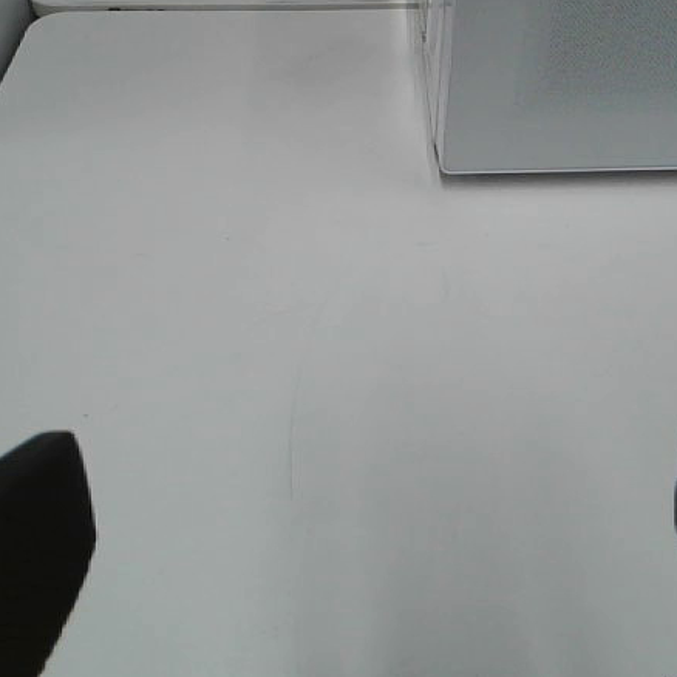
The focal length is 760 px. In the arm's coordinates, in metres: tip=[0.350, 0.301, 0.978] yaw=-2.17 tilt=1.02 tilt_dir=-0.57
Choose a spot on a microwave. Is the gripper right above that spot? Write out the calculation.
Microwave: at (552, 74)
Going straight down, the gripper lands: below the picture
Error right in the picture ≈ 0.099 m
Error up in the picture ≈ 0.353 m
Picture right, in the arm's axes = (cos(yaw), sin(yaw)) = (cos(-2.17), sin(-2.17)) = (-0.564, -0.826)
Picture up, in the arm's axes = (-sin(yaw), cos(yaw)) = (0.826, -0.564)
Move = error right * picture right + error up * picture up = 0.099 * (-0.564, -0.826) + 0.353 * (0.826, -0.564) = (0.236, -0.281) m
Target = tip + move = (0.350, 0.301) + (0.236, -0.281) = (0.586, 0.020) m
Distance to move = sqrt(0.236^2 + (-0.281)^2) = 0.367 m
Lined up (within 0.02 m)? 0.367 >= 0.02, so no
